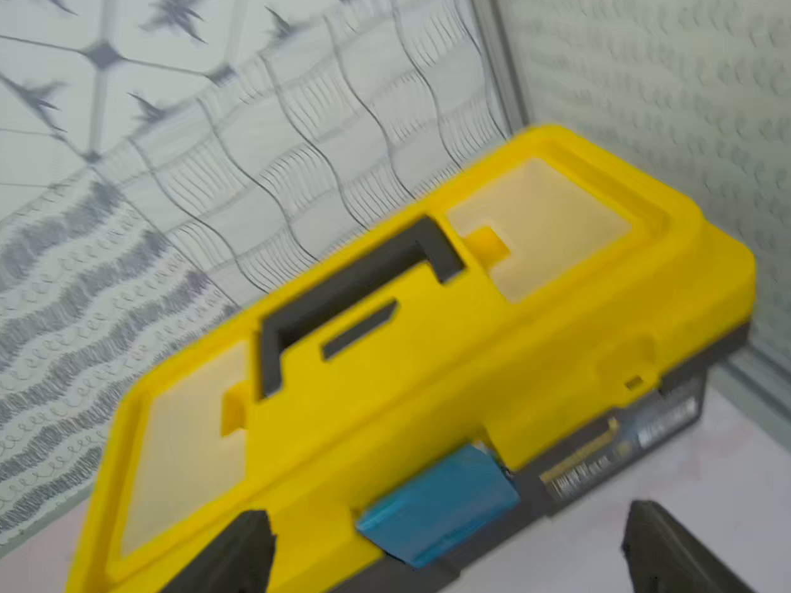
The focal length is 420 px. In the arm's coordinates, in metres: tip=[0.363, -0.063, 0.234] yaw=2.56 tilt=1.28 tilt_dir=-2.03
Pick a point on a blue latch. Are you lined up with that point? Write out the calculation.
Blue latch: at (438, 515)
Going straight down, the gripper lands at: (510, 581)
Gap right in the picture: about -0.046 m
Gap up in the picture: about 0.039 m
Picture right, in the arm's axes = (cos(yaw), sin(yaw)) = (cos(2.56), sin(2.56)) = (-0.836, 0.549)
Picture up, in the arm's axes = (-sin(yaw), cos(yaw)) = (-0.549, -0.836)
Move = gap right * picture right + gap up * picture up = -0.046 * (-0.836, 0.549) + 0.039 * (-0.549, -0.836) = (0.017, -0.058) m
New position = tip + move = (0.363, -0.063) + (0.017, -0.058) = (0.380, -0.121) m
Distance to move = sqrt(0.017^2 + (-0.058)^2) = 0.060 m
Lined up (within 0.02 m)? 0.060 >= 0.02, so no
